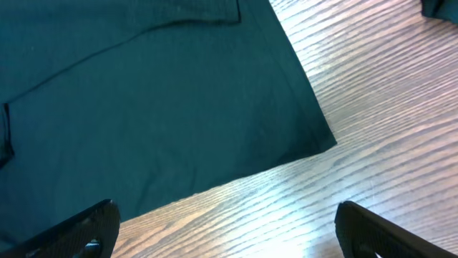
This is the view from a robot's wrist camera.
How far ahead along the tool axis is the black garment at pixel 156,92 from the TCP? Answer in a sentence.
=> The axial distance from the jaws to the black garment at pixel 156,92 is 0.211 m.
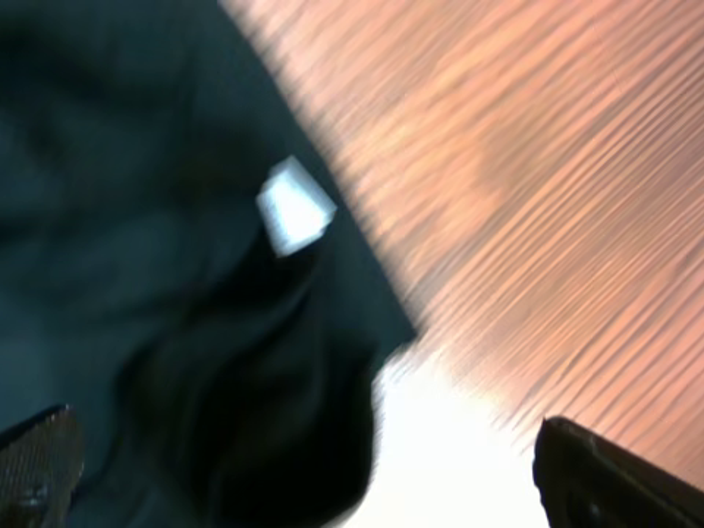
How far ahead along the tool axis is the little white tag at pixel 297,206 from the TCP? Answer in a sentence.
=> The axial distance from the jaws to the little white tag at pixel 297,206 is 0.136 m.
